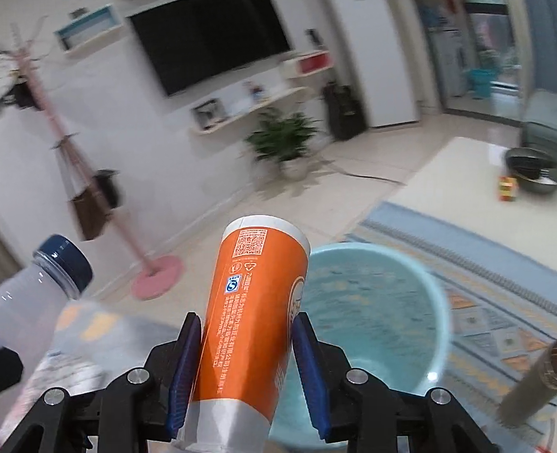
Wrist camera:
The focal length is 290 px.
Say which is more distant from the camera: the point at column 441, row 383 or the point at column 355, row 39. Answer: The point at column 355, row 39
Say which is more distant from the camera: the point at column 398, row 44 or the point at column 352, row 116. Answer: The point at column 352, row 116
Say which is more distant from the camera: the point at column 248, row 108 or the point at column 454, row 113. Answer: The point at column 454, row 113
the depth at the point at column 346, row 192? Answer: 1.74 metres
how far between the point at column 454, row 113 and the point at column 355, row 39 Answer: 1.24 metres
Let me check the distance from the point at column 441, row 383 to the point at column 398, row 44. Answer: 2.43 metres
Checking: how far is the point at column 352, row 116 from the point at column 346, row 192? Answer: 1.02 metres
